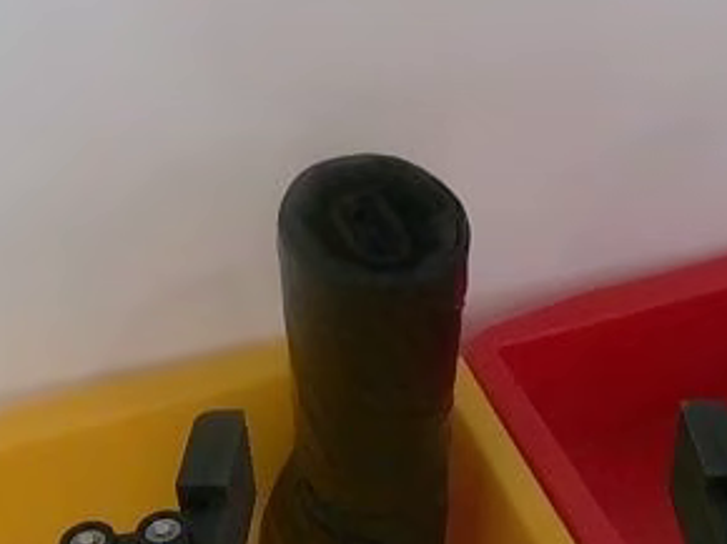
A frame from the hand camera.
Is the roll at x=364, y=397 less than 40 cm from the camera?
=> yes
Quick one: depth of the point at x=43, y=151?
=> 26.7 cm
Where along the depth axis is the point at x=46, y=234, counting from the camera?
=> 28.2 cm
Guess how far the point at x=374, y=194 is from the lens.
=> 22.9 cm
